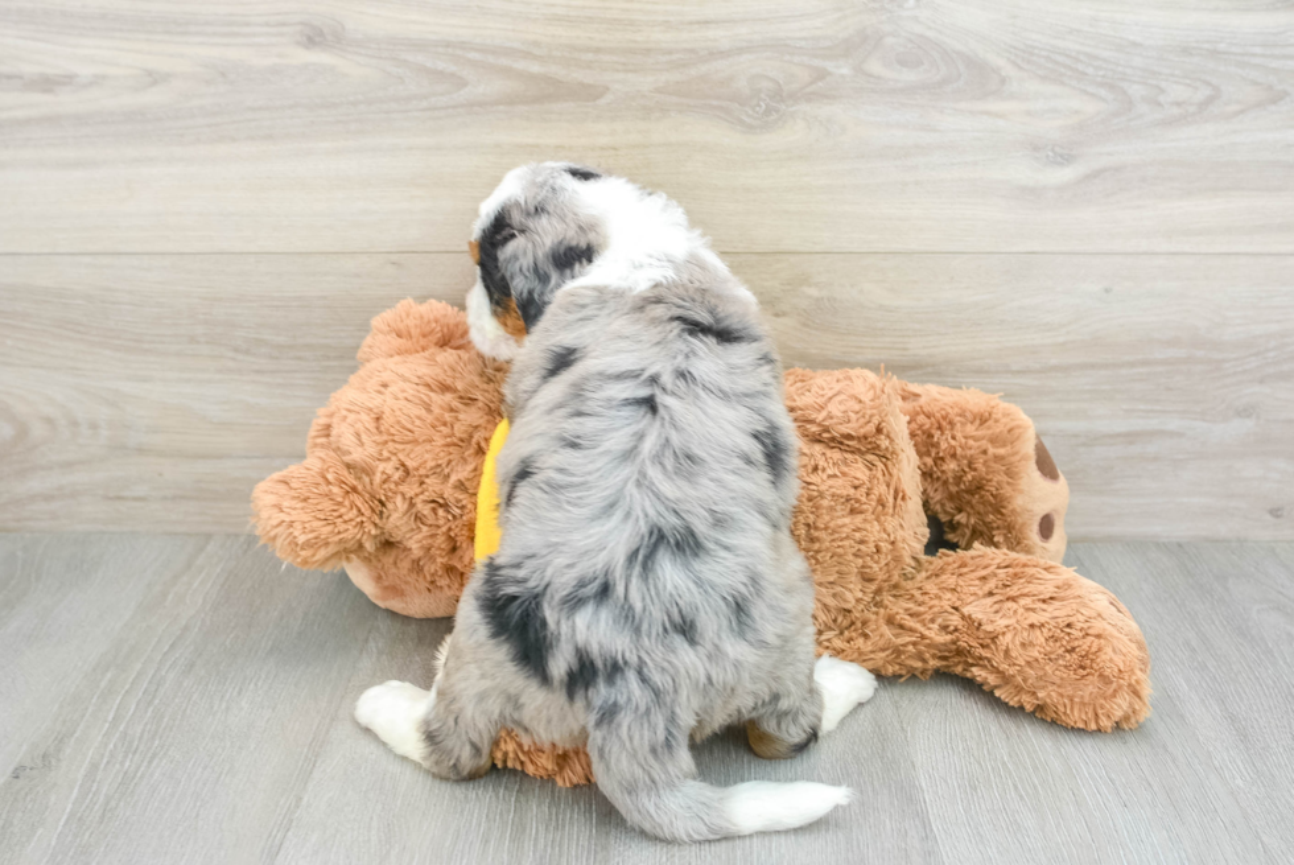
nearer of the brown plush toy and the puppy at (630, 522)	the puppy
object width the brown plush toy	10in
the brown plush toy longest visible dimension	19in
the puppy at (630, 522) ↔ the brown plush toy at (847, 524) distance	7in
